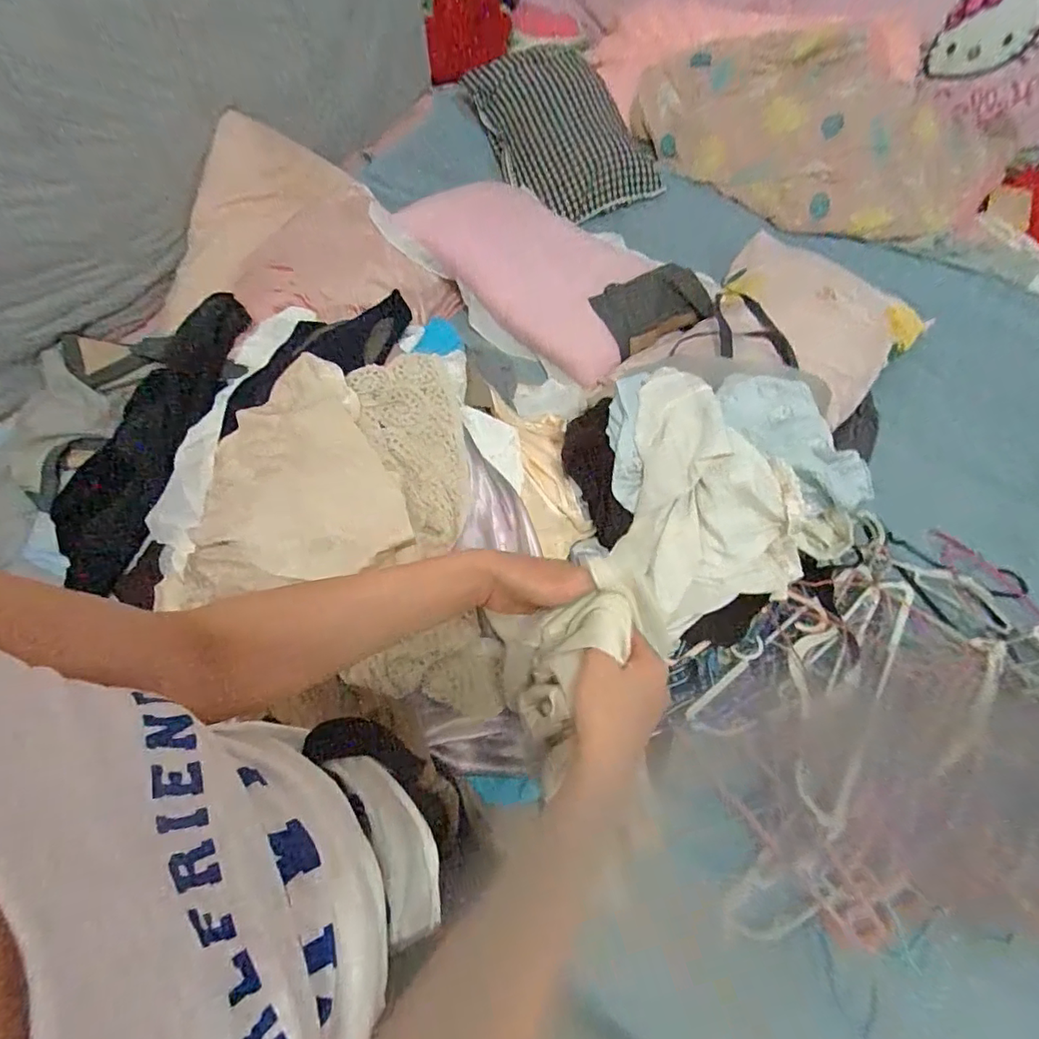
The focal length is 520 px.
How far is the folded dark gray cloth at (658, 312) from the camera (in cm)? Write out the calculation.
Edges: (607, 328), (701, 281)
True span ≈ 23.6 cm
Span in the image = √((701 - 607)² + (328 - 281)²) = 105 px
Distance = focal length × true span / span in the image = 520 × 23.6 / 105 = 116.9 cm
